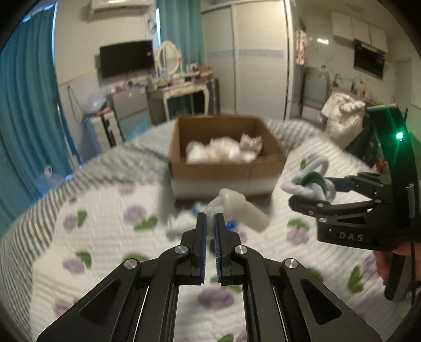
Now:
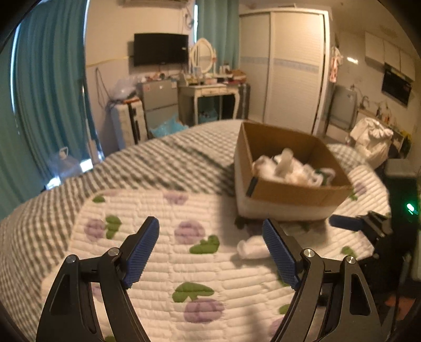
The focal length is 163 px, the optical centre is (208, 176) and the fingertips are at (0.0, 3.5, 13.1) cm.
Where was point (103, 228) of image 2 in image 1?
[76, 221]
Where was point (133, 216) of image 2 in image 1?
[95, 208]
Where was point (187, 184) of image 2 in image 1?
[137, 178]
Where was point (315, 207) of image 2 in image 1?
[244, 181]
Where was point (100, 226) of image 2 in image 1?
[74, 220]
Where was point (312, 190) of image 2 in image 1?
[237, 166]
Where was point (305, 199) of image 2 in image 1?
[232, 175]
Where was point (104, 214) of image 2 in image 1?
[76, 210]
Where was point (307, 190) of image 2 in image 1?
[233, 166]
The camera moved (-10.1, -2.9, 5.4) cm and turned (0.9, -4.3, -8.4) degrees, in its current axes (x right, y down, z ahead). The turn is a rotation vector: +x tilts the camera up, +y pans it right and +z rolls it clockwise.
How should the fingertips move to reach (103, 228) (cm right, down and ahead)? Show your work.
Same point in image 1: (76, 221)
Lens distortion: too large to triangulate
Depth by eye ~ 21.8 cm
Right of the camera ~ -17.3 cm
Down from the camera ~ 8.5 cm
From the fingertips = (right, down, depth) - fingertips = (-17.3, 8.5, 21.8) - (0.0, 3.5, 13.1) = (-17.3, 5.0, 8.7) cm
If I closed now, would that point be between the fingertips? no
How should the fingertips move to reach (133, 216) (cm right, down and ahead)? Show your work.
Same point in image 1: (95, 208)
Lens distortion: too large to triangulate
Depth by eye ~ 24.7 cm
Right of the camera ~ -12.5 cm
Down from the camera ~ 6.6 cm
From the fingertips = (right, down, depth) - fingertips = (-12.5, 6.6, 24.7) - (0.0, 3.5, 13.1) = (-12.5, 3.1, 11.6) cm
If I closed now, would that point be between the fingertips? no
